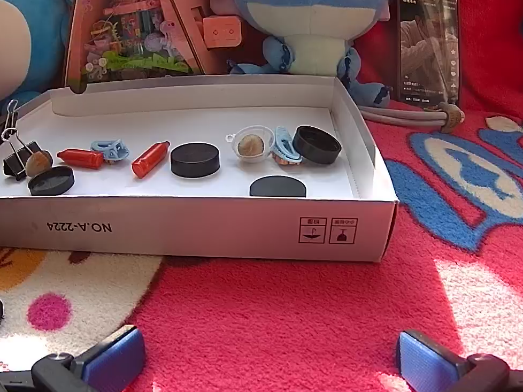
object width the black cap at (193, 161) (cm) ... 3.3
